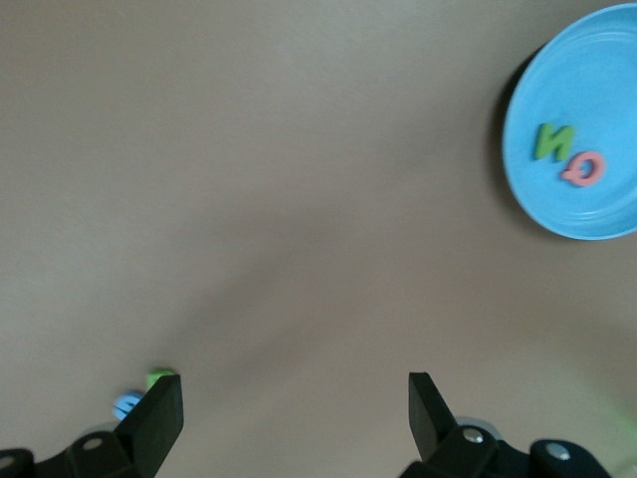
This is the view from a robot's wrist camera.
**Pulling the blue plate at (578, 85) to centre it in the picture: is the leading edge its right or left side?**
left

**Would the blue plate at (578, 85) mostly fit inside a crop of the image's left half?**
no

